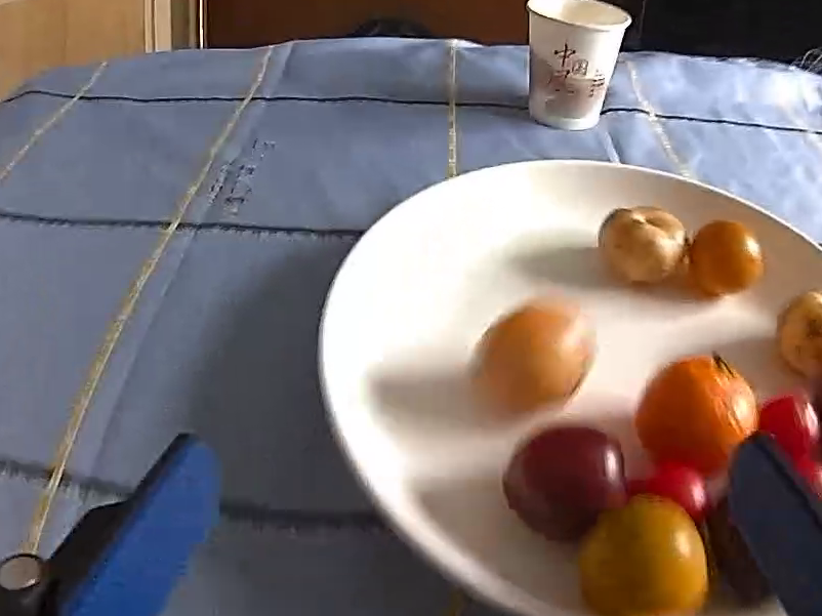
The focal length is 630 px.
If the camera moved only as far as the blurred tan-orange fruit at <536, 356> is away, would it still fall short of the paper cup?
Answer:
yes
After a horizontal flip of this frame, like a selfie preview, where would the blurred tan-orange fruit at <536, 356> appear: left or right?
Answer:
left
If the photo were rotated 90 degrees clockwise, which would be further right: the paper cup or the blurred tan-orange fruit at <536, 356>?
Answer:
the paper cup
Would turning the camera right reduce the error in centring the paper cup?
Answer:
yes
To bring the camera into contact with one of the paper cup or the blurred tan-orange fruit at <536, 356>, which needs less travel?
Answer:
the blurred tan-orange fruit
